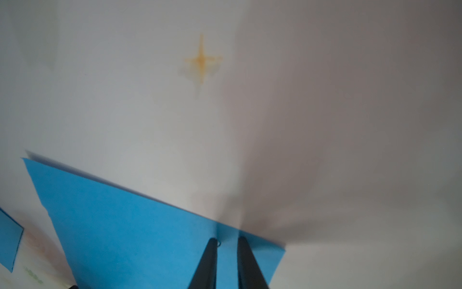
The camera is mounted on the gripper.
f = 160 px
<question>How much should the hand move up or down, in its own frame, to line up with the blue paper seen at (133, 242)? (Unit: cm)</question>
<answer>Go 3.4 cm down.</answer>
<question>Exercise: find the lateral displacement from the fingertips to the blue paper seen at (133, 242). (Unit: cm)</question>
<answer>Looks like 7.8 cm left.</answer>
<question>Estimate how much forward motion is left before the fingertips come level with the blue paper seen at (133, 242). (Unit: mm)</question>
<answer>Around 24 mm forward.</answer>
